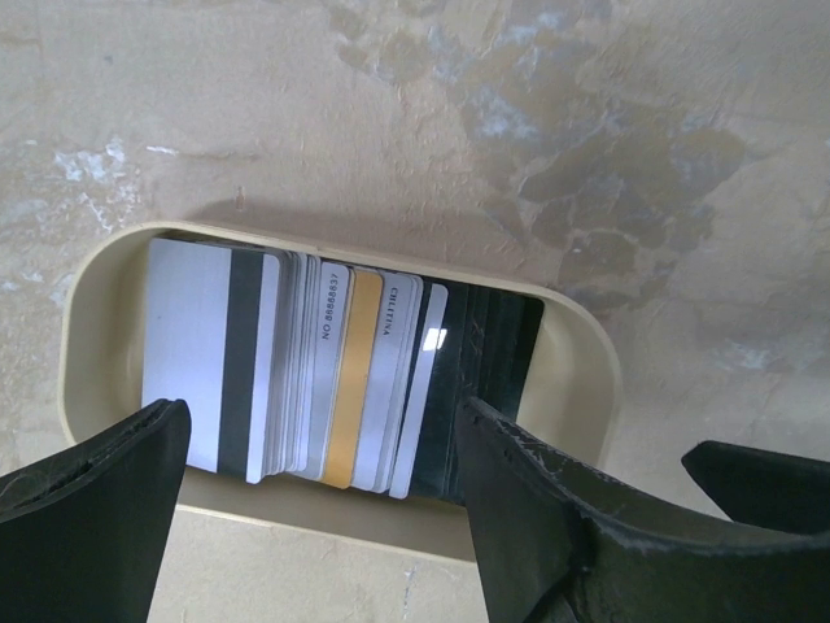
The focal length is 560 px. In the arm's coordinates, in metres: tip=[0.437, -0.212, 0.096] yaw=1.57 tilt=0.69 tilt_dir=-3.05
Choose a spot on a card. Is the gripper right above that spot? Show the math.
Card: pixel (366, 295)
Going straight down, the gripper lands at: (340, 360)
Offset right in the picture ~ 0.010 m
Offset up in the picture ~ 0.025 m
Picture right, in the arm's axes = (cos(yaw), sin(yaw)) = (cos(1.57), sin(1.57)) = (0.001, 1.000)
Picture up, in the arm's axes = (-sin(yaw), cos(yaw)) = (-1.000, 0.001)
Move = offset right * picture right + offset up * picture up = 0.010 * (0.001, 1.000) + 0.025 * (-1.000, 0.001) = (-0.025, 0.010) m
New position = tip + move = (0.437, -0.212) + (-0.025, 0.010) = (0.412, -0.202) m
Length of the move = sqrt((-0.025)**2 + 0.010**2) = 0.027 m
Lined up (within 0.02 m)? 0.027 >= 0.02, so no
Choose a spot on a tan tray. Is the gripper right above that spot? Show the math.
Tan tray: pixel (572, 383)
Going straight down, the gripper lands at: (340, 360)
Offset right in the picture ~ 0.091 m
Offset up in the picture ~ -0.011 m
Picture right, in the arm's axes = (cos(yaw), sin(yaw)) = (cos(1.57), sin(1.57)) = (0.001, 1.000)
Picture up, in the arm's axes = (-sin(yaw), cos(yaw)) = (-1.000, 0.001)
Move = offset right * picture right + offset up * picture up = 0.091 * (0.001, 1.000) + (-0.011) * (-1.000, 0.001) = (0.011, 0.091) m
New position = tip + move = (0.437, -0.212) + (0.011, 0.091) = (0.448, -0.121) m
Length of the move = sqrt(0.011**2 + 0.091**2) = 0.092 m
Lined up (within 0.02 m)? 0.092 >= 0.02, so no
